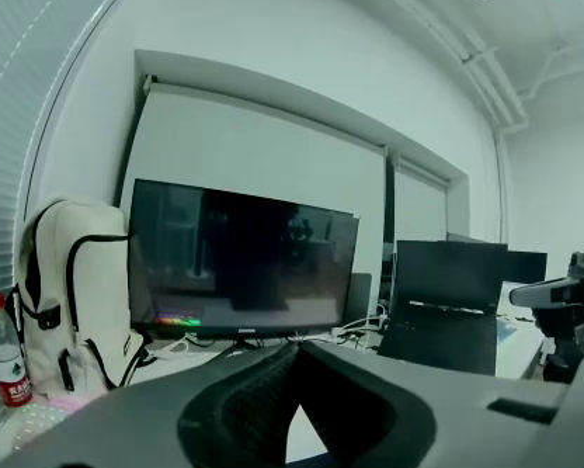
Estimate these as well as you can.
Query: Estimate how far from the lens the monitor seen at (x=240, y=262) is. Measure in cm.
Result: 52.0 cm.
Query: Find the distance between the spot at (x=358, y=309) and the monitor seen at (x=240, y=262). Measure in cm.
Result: 57.2 cm.
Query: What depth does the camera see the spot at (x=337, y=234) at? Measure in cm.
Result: 61.6 cm.
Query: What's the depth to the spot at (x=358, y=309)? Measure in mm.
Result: 836 mm.
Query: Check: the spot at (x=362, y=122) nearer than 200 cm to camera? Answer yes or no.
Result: Yes.
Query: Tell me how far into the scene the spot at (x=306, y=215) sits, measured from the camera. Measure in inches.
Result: 22.7 in.
